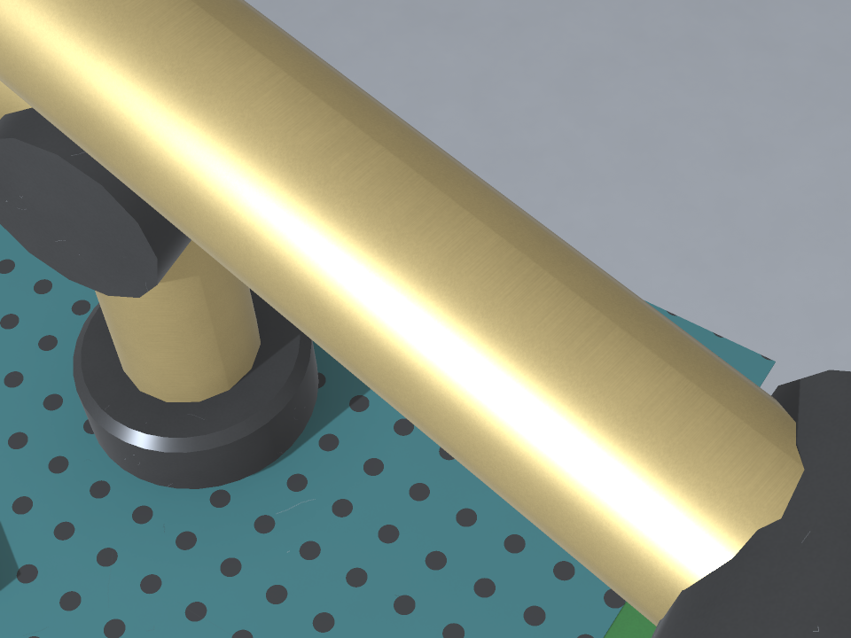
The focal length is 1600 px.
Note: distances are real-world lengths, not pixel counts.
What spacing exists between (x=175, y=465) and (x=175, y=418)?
18 mm

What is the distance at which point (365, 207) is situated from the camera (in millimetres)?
352

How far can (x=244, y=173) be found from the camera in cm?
36.2

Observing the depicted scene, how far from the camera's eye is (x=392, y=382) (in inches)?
13.98

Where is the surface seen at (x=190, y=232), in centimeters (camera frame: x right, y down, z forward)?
(-5.7, -2.1, 38.4)

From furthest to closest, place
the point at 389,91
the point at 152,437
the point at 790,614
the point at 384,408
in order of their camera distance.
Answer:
the point at 389,91, the point at 384,408, the point at 152,437, the point at 790,614

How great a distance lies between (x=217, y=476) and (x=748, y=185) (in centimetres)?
110.4

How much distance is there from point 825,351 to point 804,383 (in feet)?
3.895

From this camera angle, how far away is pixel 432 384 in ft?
1.134

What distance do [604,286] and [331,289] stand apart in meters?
0.060

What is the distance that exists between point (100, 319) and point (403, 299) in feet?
1.003

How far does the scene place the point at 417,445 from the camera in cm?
62.6

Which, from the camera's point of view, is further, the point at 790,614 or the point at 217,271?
the point at 217,271

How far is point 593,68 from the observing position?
172.3 centimetres

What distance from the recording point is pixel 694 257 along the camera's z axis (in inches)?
61.65

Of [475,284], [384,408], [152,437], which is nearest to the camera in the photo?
[475,284]

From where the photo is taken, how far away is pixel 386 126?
36.8 cm

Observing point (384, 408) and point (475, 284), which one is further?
point (384, 408)

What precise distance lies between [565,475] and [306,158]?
0.302 feet

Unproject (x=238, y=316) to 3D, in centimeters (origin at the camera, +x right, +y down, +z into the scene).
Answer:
(-6.8, -0.1, 58.1)

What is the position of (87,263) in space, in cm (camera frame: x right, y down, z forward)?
(-11.0, -1.8, 51.8)

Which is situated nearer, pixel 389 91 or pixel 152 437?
pixel 152 437

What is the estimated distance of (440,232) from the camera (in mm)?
349
